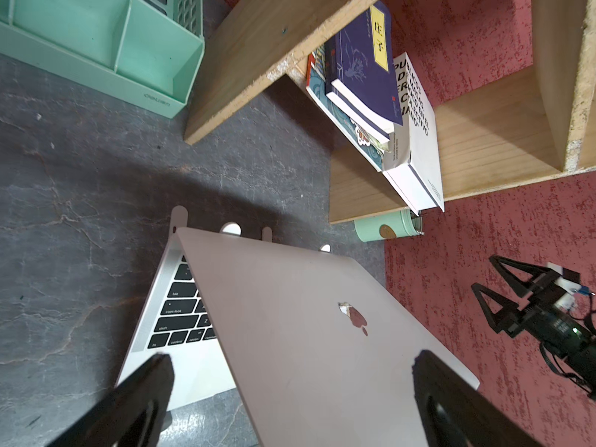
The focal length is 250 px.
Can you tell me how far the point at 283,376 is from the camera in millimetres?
159

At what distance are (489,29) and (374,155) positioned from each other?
440 mm

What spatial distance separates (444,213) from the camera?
2.780ft

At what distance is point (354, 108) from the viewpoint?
11.54 inches

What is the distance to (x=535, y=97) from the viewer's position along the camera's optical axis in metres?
0.421

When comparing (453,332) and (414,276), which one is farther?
(414,276)

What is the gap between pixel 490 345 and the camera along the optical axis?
682mm

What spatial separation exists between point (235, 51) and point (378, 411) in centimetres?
39.4

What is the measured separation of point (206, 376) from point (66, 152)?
11.36 inches

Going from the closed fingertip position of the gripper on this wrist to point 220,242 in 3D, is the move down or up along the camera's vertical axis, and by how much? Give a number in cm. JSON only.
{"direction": "up", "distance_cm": 3.4}

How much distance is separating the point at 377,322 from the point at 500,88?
0.462 metres

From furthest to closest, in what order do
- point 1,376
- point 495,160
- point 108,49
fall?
1. point 495,160
2. point 108,49
3. point 1,376

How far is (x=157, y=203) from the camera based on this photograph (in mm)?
330

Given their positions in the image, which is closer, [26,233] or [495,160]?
[26,233]

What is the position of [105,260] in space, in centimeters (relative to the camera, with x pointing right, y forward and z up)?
(-21.8, 27.7, -3.9)

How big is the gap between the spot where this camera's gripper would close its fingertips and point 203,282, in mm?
105

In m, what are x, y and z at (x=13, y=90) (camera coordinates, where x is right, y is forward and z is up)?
(-0.285, 0.242, 0.125)

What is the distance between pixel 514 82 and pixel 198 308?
60.5cm

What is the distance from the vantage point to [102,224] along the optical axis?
28.1 centimetres

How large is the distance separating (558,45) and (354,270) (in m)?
0.340

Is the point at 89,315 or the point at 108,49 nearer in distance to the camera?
the point at 89,315

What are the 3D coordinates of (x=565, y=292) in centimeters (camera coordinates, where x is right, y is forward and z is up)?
(42.9, 41.3, -10.4)

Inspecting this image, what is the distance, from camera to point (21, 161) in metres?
0.239

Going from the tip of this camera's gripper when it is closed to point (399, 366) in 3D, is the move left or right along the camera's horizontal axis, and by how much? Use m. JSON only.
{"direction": "right", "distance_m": 0.102}

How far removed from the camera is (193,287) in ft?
0.792

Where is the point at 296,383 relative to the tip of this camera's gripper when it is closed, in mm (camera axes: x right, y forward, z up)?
(1, 66, -46)

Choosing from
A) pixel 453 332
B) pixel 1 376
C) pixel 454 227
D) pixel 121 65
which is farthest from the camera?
pixel 454 227
